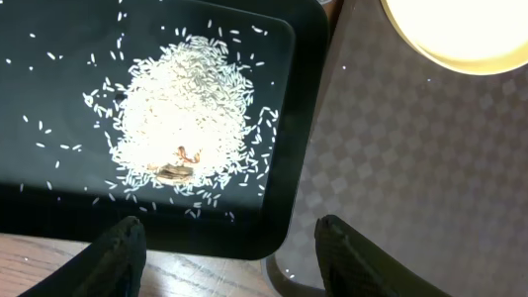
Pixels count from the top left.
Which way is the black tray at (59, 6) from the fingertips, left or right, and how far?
4.6 inches left
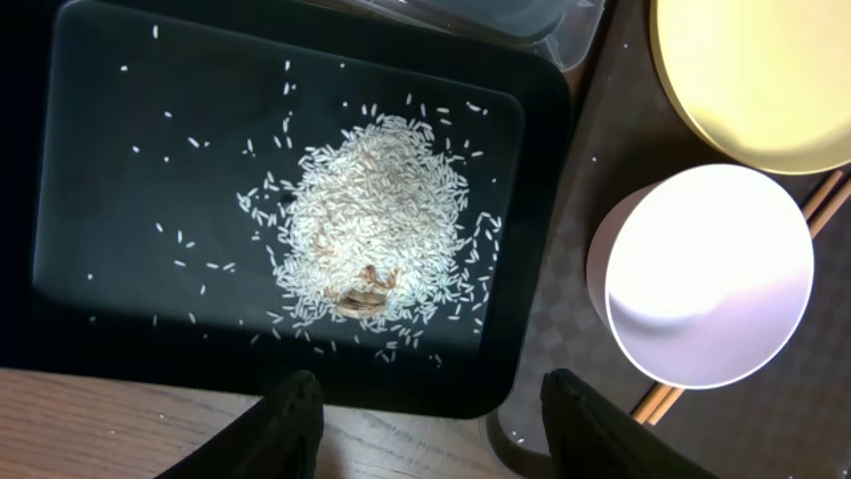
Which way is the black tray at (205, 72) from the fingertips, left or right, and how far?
4.5 inches left
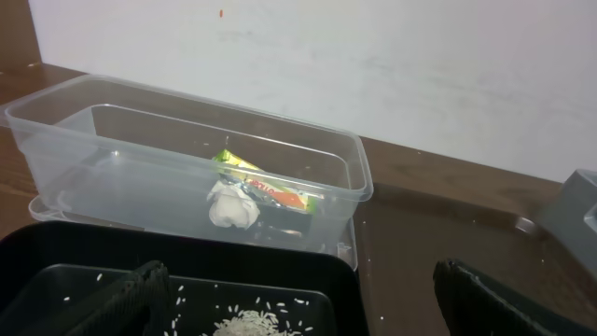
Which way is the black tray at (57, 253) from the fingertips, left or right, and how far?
7.8 inches left
